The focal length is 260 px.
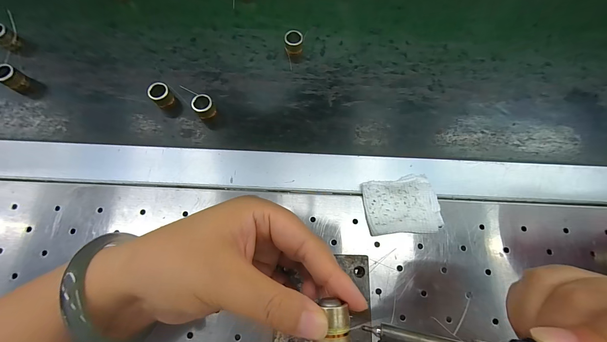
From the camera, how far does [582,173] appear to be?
257 mm

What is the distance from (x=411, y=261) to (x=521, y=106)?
213mm

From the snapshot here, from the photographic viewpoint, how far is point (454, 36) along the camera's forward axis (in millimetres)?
314

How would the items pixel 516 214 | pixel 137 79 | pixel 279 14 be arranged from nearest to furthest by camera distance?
pixel 516 214, pixel 137 79, pixel 279 14

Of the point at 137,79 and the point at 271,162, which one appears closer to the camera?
the point at 271,162

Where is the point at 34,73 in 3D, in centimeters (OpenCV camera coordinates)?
(-28.4, -10.3, 27.5)

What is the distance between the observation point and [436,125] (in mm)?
276

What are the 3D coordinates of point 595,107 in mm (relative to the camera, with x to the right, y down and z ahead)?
(324, -70, 290)

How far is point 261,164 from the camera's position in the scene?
0.836 feet

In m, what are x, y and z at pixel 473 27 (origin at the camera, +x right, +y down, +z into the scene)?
(0.209, -0.176, 0.320)

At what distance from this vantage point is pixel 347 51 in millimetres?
302

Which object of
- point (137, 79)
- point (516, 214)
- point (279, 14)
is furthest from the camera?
point (279, 14)

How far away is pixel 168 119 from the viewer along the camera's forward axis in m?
0.272

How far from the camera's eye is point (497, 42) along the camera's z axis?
314 mm

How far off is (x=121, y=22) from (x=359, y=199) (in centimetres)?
33.5

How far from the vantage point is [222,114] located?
0.277m

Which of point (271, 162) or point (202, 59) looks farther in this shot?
point (202, 59)

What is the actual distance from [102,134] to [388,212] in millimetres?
285

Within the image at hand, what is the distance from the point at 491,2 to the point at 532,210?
268mm

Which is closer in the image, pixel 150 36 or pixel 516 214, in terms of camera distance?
pixel 516 214

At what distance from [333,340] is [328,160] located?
0.155m

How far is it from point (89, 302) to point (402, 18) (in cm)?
38.6

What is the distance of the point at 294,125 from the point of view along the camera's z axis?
274 millimetres
